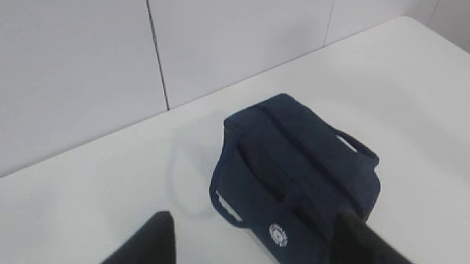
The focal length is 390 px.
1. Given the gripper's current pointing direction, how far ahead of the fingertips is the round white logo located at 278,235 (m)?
Depth-wise, along the approach, the round white logo located at 278,235 lies in front of the fingers by 0.309 m.
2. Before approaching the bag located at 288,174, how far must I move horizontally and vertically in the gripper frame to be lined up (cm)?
The in-plane displacement from the gripper axis to the bag located at 288,174 amounts to 4.6 cm to the right and 13.1 cm down.
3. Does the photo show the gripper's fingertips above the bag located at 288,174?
No.
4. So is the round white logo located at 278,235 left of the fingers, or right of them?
To reach the round white logo located at 278,235, the hand has to go right.
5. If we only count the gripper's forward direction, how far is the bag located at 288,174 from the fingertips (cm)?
The gripper's remaining advance to be level with the bag located at 288,174 is 30.4 cm.
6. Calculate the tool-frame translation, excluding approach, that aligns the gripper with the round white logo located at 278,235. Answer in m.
The sideways and vertical offset from the gripper's axis to the round white logo located at 278,235 is 0.037 m to the right and 0.218 m down.
